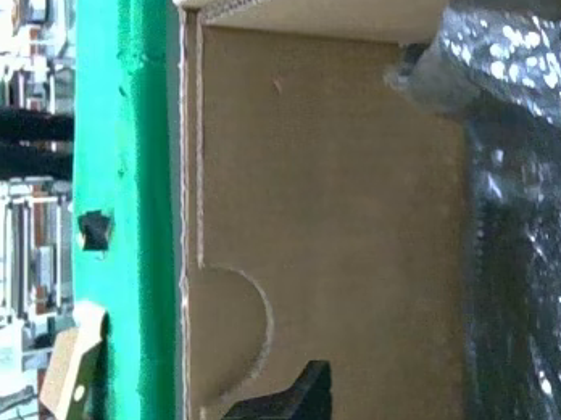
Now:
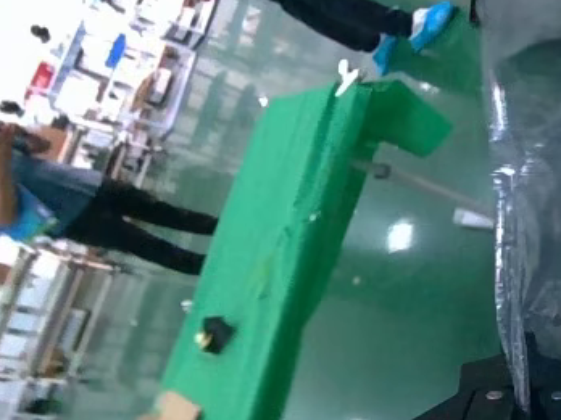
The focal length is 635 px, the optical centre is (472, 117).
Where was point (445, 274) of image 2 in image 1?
hidden
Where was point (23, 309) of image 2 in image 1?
out of view
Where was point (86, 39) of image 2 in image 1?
out of view
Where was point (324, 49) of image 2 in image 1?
out of view
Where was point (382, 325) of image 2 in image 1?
hidden
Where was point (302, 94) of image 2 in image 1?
out of view
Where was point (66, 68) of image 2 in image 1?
out of view
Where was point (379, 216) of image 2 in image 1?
hidden
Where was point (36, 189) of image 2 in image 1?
out of view
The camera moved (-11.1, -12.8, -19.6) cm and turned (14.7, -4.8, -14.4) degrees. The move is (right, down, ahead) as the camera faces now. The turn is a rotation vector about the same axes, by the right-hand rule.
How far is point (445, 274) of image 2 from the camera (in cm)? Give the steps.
In image 1: hidden, so can't triangulate
Depth by eye ≈ 191.2 cm
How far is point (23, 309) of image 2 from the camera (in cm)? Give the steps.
In image 1: out of view, so can't triangulate
Depth by eye ≈ 533.0 cm
